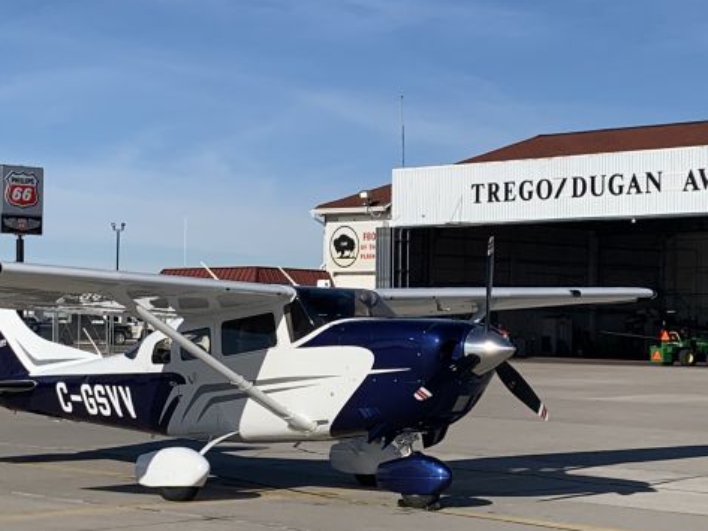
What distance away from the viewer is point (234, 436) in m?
12.7

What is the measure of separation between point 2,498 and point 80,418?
2.57 metres

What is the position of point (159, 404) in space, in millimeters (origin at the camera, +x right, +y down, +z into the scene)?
(-2033, 1455, 13485)

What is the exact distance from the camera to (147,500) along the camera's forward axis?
1204 centimetres

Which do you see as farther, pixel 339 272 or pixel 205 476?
pixel 339 272

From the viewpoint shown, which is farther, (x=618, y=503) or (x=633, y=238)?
(x=633, y=238)

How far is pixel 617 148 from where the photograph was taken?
169 ft

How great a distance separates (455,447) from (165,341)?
5328 mm

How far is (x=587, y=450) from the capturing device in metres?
17.4

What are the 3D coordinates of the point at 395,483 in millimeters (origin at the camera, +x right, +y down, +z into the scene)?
(373, 1949, 11452)

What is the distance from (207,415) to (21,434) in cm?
754

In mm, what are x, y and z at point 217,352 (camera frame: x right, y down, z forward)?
(-1361, 868, 12901)

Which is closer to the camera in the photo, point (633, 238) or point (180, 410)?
point (180, 410)

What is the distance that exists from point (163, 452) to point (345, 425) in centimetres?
173

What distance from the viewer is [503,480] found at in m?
13.9

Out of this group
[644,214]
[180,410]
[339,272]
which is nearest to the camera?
[180,410]

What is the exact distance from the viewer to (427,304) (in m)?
15.4

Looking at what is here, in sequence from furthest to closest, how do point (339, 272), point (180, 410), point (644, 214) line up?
point (339, 272) → point (644, 214) → point (180, 410)

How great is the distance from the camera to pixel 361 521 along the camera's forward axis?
35.1 feet

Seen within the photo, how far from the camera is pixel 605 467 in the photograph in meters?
15.3

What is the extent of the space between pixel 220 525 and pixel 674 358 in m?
39.0

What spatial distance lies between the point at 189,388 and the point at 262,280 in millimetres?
40175

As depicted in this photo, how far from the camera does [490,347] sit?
35.8 ft
